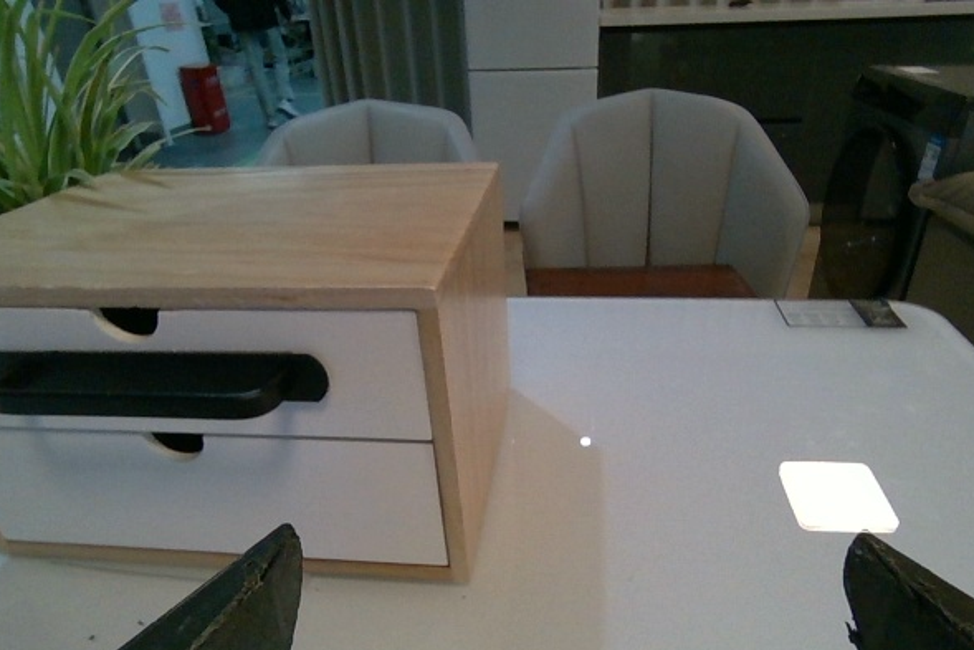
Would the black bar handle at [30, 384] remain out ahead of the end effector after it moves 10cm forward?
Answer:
Yep.
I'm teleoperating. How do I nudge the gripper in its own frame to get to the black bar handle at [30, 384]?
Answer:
Left 268mm, down 95mm, forward 229mm.
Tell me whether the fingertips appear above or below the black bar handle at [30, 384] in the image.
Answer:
Below.
